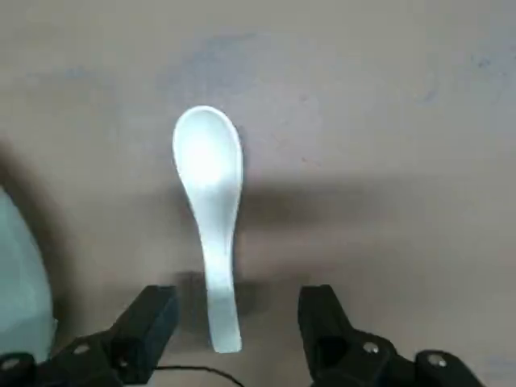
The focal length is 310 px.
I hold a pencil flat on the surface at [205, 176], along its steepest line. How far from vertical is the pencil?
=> 88 degrees
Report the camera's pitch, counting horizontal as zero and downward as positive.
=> 84 degrees
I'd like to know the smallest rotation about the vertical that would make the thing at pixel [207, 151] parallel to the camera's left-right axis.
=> 86 degrees
